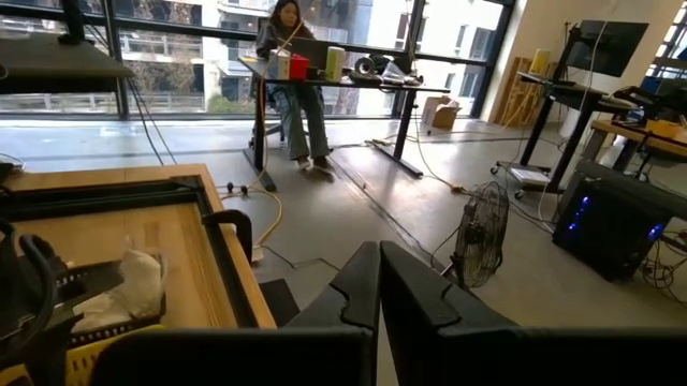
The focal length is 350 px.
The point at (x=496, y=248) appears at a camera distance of 1.81 m.
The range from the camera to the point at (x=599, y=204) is 2.20 m.
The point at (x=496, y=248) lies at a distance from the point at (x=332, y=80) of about 1.47 m.
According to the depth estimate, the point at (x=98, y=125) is 3.02 m from the camera.
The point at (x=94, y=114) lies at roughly 3.23 m from the camera.
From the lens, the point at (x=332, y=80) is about 2.35 m away.
